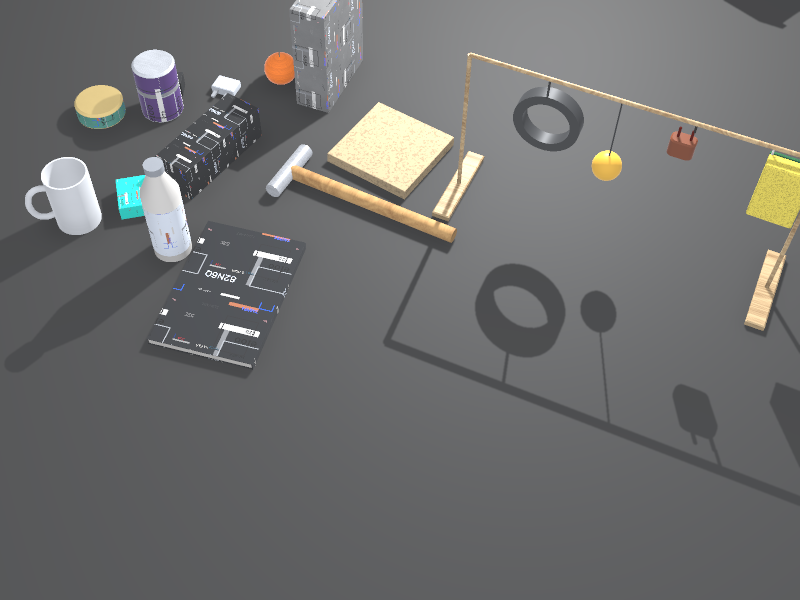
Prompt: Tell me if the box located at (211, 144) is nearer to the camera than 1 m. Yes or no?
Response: no

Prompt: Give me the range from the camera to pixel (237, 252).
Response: About 1.7 m from the camera.

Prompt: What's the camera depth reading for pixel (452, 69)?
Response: 2.0 m.

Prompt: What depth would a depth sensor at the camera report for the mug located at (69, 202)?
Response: 1.7 m from the camera.

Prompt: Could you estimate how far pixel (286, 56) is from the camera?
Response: It's roughly 1.9 m from the lens.

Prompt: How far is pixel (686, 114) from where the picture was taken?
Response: 1.9 m.

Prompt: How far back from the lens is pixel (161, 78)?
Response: The depth is 1.8 m.

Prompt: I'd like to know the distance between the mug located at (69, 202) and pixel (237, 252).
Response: Straight line: 0.3 m.

